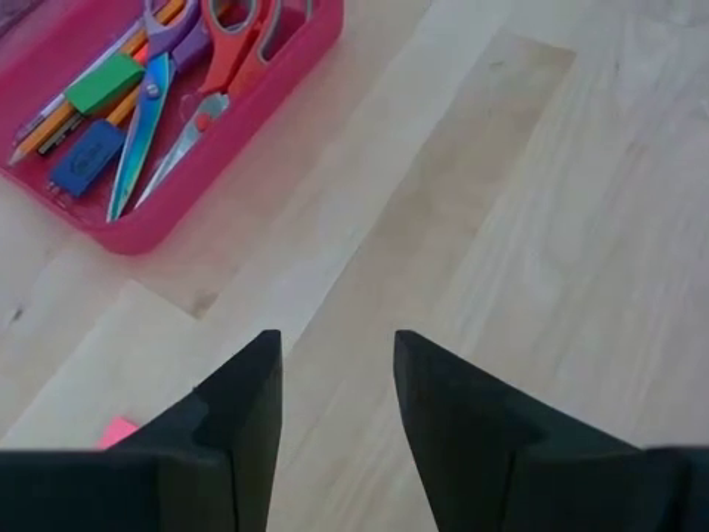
<question>How big is the small blue eraser located at (96,147) along its longest side?
(1) 4.6 cm (2) 7.5 cm</question>
<answer>(1) 4.6 cm</answer>
<question>I'd like the distance from the camera to the small blue eraser located at (96,147).
(1) 14.1 cm (2) 27.5 cm (3) 53.7 cm</question>
<answer>(2) 27.5 cm</answer>
<question>What is the distance between the camera and the purple-blue scissors located at (179,42)?
(1) 64.6 cm (2) 29.6 cm</question>
<answer>(2) 29.6 cm</answer>
